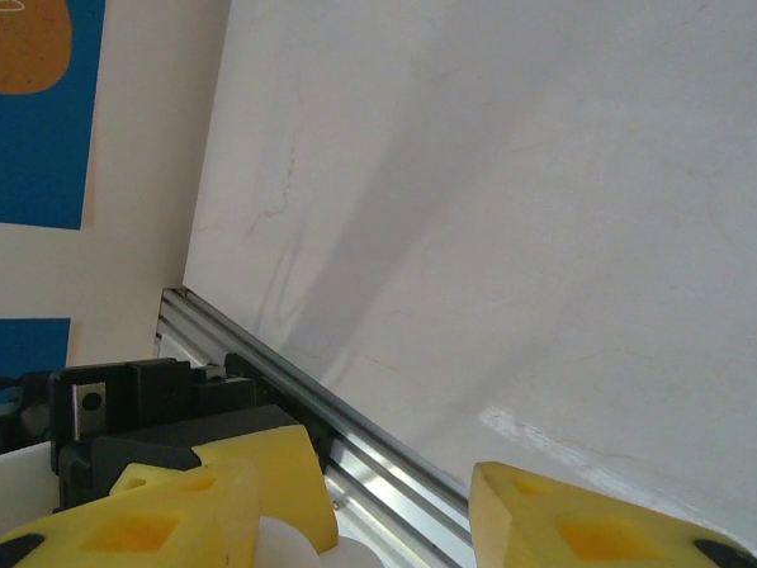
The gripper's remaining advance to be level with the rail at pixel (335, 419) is 31.7cm.
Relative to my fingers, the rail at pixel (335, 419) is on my left.
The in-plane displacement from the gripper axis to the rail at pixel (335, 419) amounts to 2.6cm left and 24.8cm down.
